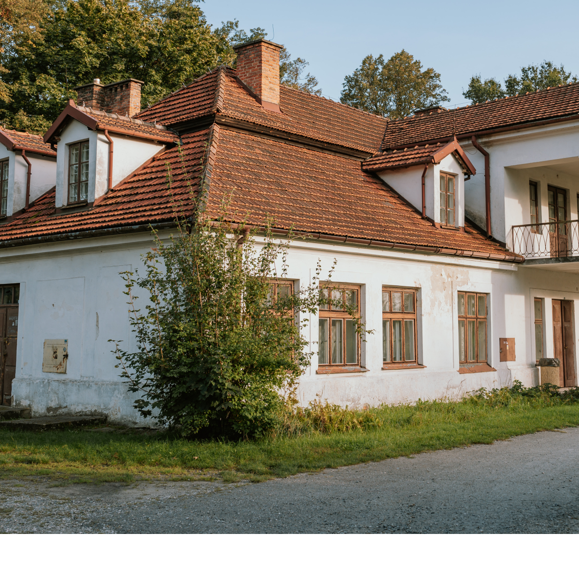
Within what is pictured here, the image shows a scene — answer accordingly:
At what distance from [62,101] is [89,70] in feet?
5.53

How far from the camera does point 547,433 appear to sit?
14.0 m

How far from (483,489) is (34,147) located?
13.5 meters

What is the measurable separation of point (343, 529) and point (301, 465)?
3313 mm

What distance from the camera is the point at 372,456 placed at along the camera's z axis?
1128 cm

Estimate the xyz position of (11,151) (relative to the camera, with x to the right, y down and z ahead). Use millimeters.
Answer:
(-6315, -3151, 18256)

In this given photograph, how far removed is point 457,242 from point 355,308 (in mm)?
4453

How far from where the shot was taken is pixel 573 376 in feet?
77.3

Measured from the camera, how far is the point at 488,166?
2177 centimetres

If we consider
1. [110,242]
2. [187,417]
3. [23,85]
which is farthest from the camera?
[23,85]

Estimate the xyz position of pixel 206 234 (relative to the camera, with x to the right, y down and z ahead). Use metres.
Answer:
(-1.31, -0.88, 12.72)

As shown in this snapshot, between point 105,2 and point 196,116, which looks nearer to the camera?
point 196,116

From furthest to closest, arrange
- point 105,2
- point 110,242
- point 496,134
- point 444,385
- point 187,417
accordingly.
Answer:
point 105,2 → point 496,134 → point 444,385 → point 110,242 → point 187,417

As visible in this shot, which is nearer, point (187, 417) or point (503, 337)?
point (187, 417)

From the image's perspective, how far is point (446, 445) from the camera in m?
12.4

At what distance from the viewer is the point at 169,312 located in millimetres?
12479

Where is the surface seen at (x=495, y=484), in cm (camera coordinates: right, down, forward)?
(237, 224, 926)

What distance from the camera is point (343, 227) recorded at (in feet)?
52.9

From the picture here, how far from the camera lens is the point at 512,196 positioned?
21.9 metres

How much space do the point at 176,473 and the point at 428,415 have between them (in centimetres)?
650

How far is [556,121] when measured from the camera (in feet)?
66.3

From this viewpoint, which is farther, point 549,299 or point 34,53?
point 34,53

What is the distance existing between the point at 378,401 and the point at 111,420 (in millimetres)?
5334
